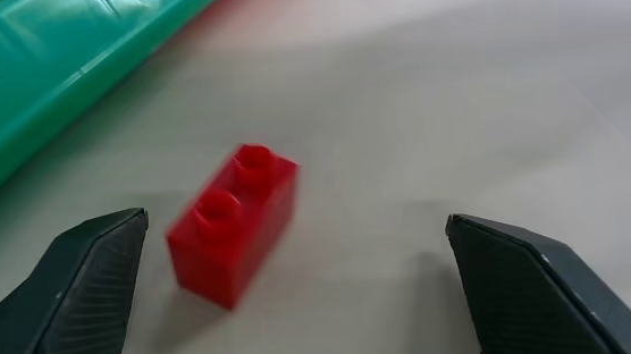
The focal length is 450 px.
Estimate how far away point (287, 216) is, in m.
0.123
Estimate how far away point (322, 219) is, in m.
0.128
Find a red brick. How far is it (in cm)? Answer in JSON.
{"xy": [232, 222], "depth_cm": 9.6}
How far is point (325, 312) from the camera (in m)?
0.109
